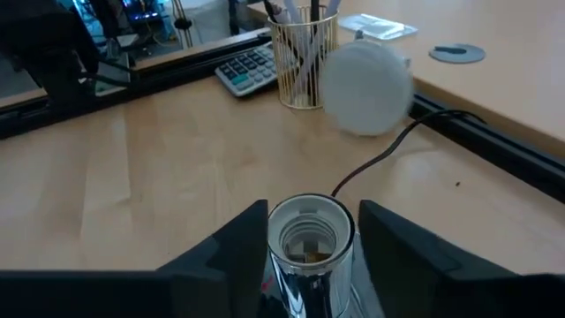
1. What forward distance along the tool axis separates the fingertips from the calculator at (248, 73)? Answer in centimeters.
34.3 centimeters
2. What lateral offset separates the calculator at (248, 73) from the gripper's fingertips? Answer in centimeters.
Left by 6.6 centimeters
